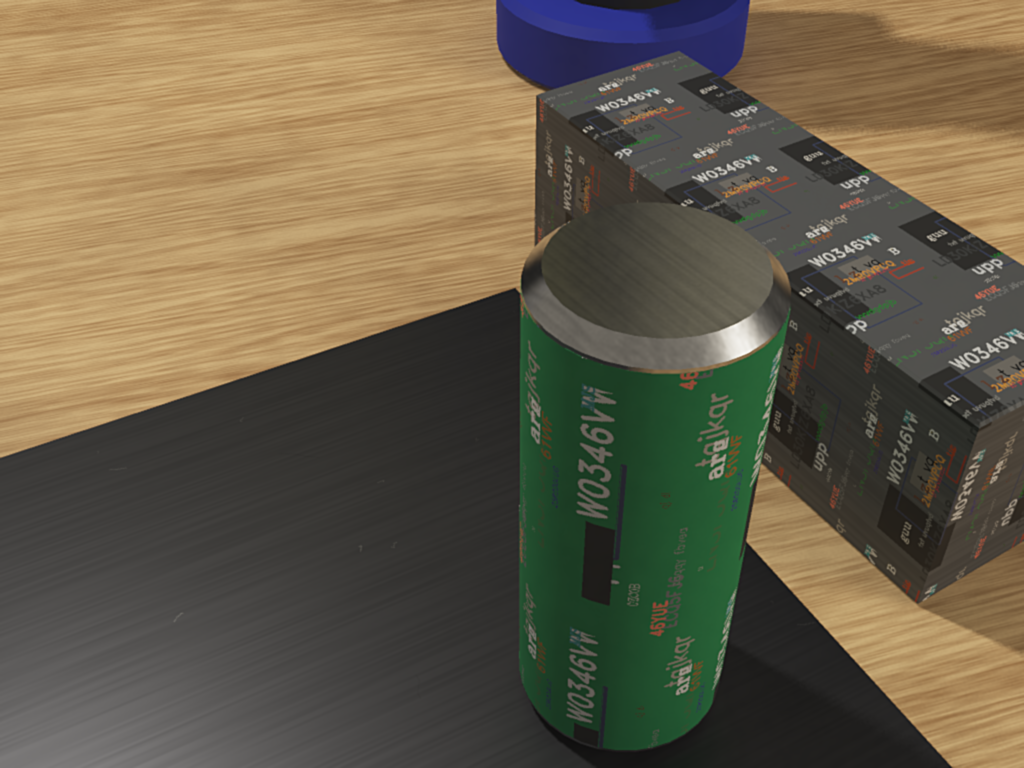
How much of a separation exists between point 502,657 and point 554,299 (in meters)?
0.14

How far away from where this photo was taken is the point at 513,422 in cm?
39.8

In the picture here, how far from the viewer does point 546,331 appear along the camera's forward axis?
0.23 meters

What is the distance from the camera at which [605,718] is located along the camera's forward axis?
0.961 ft

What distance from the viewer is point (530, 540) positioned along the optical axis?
0.27 metres

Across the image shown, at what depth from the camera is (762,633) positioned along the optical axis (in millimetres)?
334

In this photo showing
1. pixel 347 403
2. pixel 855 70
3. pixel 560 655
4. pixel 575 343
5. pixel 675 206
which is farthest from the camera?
pixel 855 70

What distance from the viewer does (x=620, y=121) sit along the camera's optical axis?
40.7cm

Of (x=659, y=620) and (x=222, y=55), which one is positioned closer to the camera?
(x=659, y=620)

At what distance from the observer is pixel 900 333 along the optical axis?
1.056 feet

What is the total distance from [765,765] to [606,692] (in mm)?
50

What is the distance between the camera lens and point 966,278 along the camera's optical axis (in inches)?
13.40

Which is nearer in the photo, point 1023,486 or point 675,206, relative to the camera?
point 675,206

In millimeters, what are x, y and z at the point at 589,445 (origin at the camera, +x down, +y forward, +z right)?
(12, 236, 15)

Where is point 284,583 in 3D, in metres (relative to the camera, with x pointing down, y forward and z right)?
(0.057, 0.347, -0.065)

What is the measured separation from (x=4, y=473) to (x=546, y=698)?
0.19 metres

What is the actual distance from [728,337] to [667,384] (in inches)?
0.55
